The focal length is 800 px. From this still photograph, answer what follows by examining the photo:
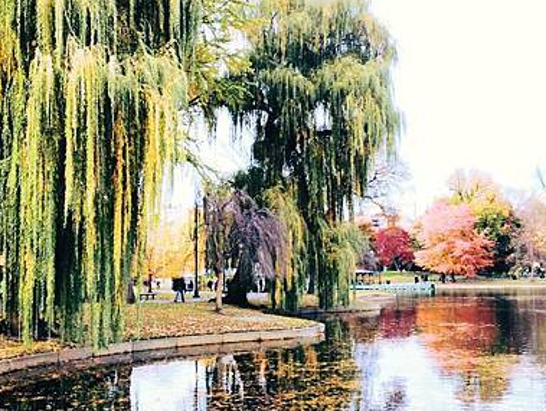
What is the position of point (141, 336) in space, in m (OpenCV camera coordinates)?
(-2.95, 2.95, 18.02)

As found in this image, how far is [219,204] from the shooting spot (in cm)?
2399

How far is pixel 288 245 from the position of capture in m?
24.1

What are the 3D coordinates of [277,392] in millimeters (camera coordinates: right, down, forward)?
(66, 2812, 12029)

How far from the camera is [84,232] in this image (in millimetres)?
12805

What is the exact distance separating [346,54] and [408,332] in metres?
9.78

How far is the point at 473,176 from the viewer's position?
68177mm

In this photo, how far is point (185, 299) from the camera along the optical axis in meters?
31.5

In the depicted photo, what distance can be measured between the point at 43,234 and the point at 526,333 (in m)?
13.8

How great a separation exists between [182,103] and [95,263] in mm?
2951

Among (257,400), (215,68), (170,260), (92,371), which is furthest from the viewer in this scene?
(170,260)

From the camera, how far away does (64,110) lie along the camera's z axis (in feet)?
39.8

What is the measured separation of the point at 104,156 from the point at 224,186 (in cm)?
1283

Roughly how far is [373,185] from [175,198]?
26332mm

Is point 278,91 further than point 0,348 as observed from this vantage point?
Yes

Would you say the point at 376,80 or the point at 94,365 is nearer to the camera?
the point at 94,365

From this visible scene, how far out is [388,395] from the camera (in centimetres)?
1167

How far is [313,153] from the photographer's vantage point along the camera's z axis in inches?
1003

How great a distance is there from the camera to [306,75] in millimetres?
26302

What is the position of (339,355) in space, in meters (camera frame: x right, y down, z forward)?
(1.41, 3.19, 17.02)

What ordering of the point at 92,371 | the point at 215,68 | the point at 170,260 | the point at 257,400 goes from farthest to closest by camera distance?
1. the point at 170,260
2. the point at 215,68
3. the point at 92,371
4. the point at 257,400

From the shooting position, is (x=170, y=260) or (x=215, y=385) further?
(x=170, y=260)

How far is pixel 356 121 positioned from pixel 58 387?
14.3 m
